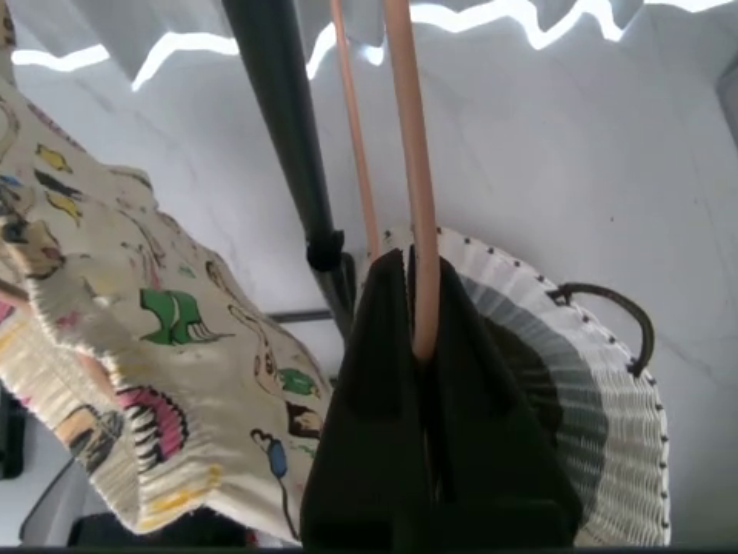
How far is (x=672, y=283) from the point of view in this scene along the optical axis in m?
1.140

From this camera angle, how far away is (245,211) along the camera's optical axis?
1150 millimetres

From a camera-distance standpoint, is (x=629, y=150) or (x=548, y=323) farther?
(x=629, y=150)

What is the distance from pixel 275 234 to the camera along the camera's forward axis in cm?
113.9

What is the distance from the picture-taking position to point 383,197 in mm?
1148

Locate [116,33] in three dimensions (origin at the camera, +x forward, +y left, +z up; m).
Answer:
(1.109, 0.576, 0.557)

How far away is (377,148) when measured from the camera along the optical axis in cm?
117.8

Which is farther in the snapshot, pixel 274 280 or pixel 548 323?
pixel 274 280

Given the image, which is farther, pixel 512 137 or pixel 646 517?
pixel 512 137

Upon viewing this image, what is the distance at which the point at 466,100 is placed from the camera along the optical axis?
1.220 m

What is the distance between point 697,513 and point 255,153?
4.183ft

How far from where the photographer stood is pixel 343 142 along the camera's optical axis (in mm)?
1169

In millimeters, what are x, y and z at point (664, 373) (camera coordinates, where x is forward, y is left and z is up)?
(1104, -666, -215)

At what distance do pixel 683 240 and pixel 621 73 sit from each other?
0.456 metres

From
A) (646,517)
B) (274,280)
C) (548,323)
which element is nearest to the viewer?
(646,517)

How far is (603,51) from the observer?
1253 mm

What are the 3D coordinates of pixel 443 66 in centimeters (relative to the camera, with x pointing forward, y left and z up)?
(123.5, -18.8, 52.8)

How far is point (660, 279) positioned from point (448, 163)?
56.3cm

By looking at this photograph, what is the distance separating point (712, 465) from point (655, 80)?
0.934 metres

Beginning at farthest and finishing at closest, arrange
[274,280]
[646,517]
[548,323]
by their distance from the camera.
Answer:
[274,280], [548,323], [646,517]

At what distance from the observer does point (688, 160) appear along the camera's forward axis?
47.41 inches

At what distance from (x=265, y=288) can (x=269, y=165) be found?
0.965 feet

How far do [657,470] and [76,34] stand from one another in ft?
4.735
